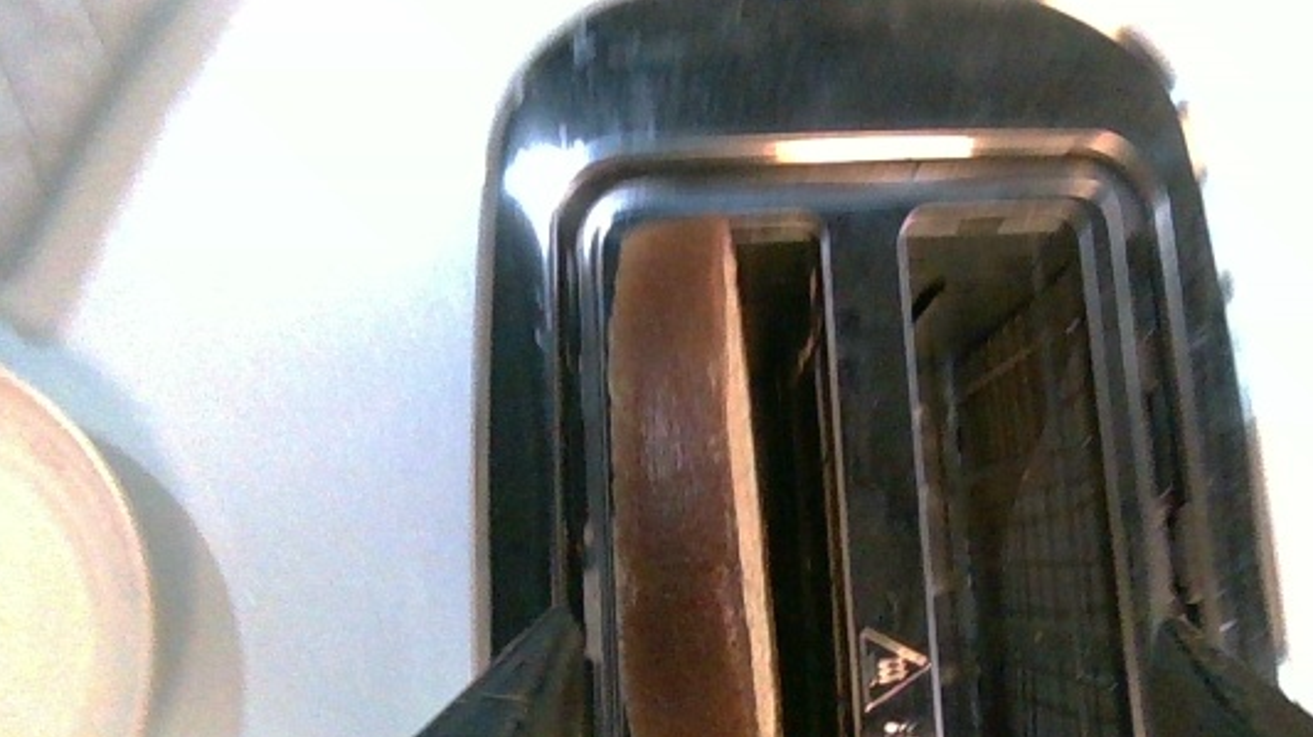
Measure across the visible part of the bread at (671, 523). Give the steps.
Physical size ≈ 2.3 cm
Edge pixels: (614, 529), (762, 516)
Size in the image = √((762 - 614)² + (529 - 516)²) = 149 px
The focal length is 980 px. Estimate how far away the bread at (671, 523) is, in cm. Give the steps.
Depth = focal length · physical size / size in the image = 980 · 2.3 / 149 = 15.1 cm
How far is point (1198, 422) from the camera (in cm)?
19.5
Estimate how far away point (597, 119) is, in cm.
19.5
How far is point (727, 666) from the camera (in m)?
0.145
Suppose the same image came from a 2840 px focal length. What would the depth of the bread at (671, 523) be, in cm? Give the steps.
Depth = focal length · physical size / size in the image = 2840 · 2.3 / 149 = 43.8 cm
